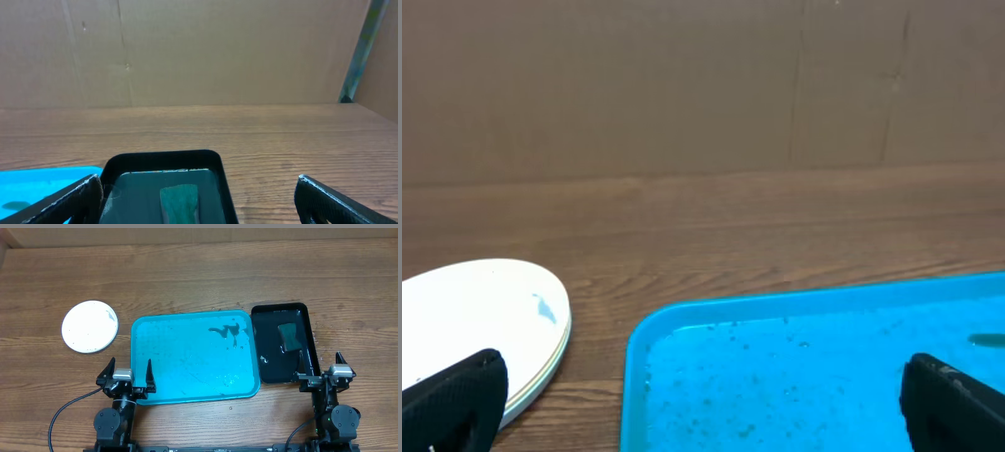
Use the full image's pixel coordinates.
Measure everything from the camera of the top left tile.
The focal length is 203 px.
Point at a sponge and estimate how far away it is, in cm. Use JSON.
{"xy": [180, 202], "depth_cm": 26.9}
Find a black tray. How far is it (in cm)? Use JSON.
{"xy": [165, 157], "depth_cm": 35.5}
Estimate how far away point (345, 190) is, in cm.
32.7
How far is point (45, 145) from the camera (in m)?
0.444
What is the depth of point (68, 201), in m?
0.072
